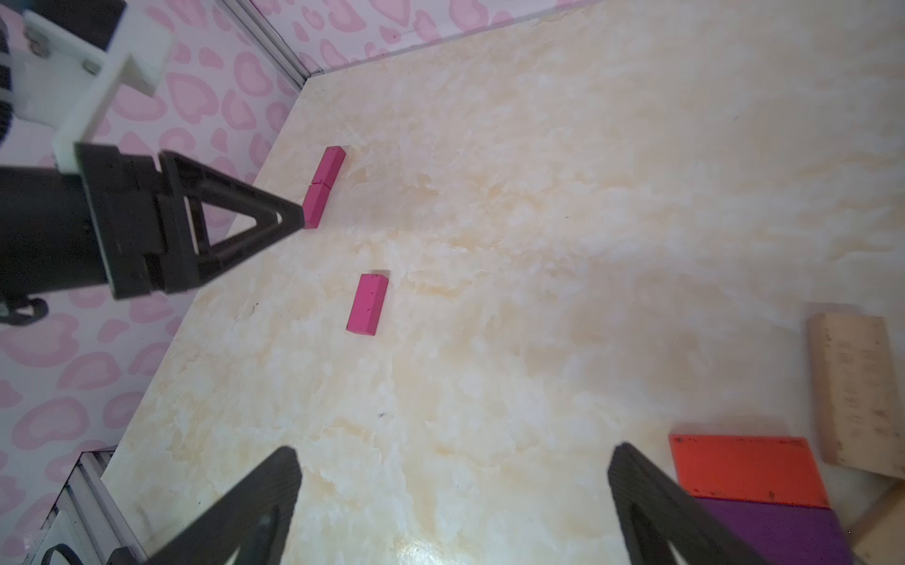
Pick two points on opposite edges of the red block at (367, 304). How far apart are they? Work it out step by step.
Real span ≈ 6.1 cm
Edges: (360, 334), (375, 274)
Apparent span = √((375 − 360)² + (334 − 274)²) = 62 px
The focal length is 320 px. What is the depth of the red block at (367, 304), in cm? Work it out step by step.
Depth = focal length × real span ÷ apparent span = 320 × 6.1 ÷ 62 = 31.5 cm
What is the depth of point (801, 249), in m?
0.206
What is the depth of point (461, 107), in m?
0.401
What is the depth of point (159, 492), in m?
0.392
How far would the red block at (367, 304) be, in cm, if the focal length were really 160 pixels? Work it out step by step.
Depth = focal length × real span ÷ apparent span = 160 × 6.1 ÷ 62 = 15.7 cm
